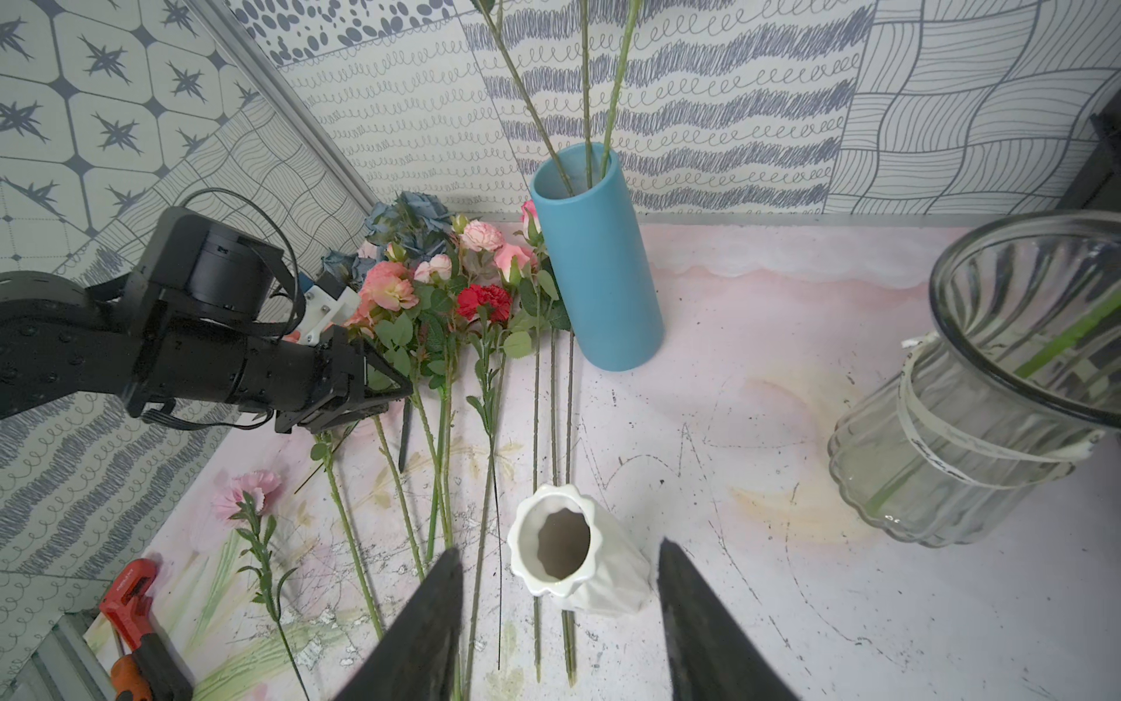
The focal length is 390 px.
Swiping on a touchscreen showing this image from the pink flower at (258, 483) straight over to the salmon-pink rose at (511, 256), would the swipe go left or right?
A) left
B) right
B
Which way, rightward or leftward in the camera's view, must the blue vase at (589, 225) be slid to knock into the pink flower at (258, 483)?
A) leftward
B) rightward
A
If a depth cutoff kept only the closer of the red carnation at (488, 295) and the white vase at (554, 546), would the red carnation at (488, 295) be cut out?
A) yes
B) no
A
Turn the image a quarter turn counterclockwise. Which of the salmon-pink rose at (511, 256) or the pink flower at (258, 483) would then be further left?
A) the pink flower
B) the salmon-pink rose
B
